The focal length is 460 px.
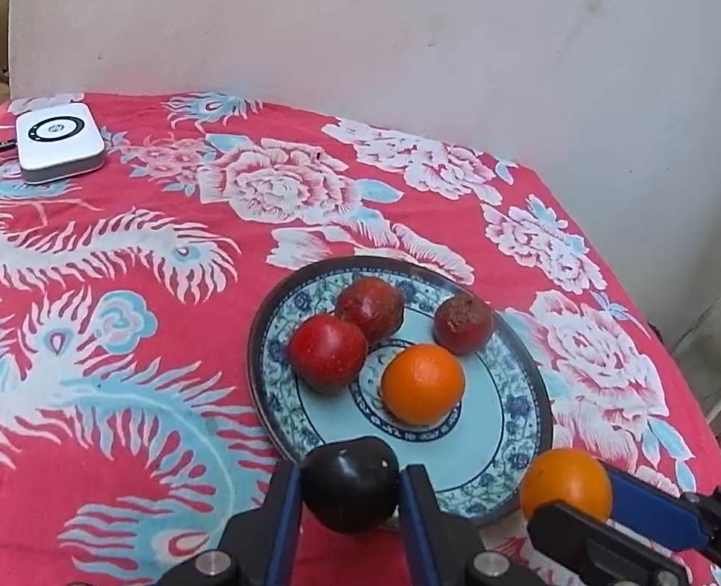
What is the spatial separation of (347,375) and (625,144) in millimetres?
531

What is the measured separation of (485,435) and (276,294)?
0.12 metres

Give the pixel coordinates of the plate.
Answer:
(503,439)

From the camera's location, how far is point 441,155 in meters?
0.43

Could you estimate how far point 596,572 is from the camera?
9.6cm

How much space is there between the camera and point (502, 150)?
0.48 meters

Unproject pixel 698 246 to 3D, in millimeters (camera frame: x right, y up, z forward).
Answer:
(641, 115, 696)

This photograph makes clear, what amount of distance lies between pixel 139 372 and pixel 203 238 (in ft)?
0.31

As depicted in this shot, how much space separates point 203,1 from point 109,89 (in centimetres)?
11.1

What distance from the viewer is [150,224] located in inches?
9.12

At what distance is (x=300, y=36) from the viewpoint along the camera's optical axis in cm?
34.9

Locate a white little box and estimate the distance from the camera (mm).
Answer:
(60, 142), 243 mm

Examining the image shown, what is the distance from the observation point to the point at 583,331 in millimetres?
303

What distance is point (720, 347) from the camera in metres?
0.85

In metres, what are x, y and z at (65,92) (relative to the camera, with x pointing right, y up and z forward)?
(-0.252, 0.187, 0.313)

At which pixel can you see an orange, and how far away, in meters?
[564, 484], 0.124 meters

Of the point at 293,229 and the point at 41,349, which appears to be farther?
the point at 293,229

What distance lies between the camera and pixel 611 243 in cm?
63.5

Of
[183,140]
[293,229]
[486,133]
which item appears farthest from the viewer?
[486,133]

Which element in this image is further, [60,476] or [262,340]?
[262,340]
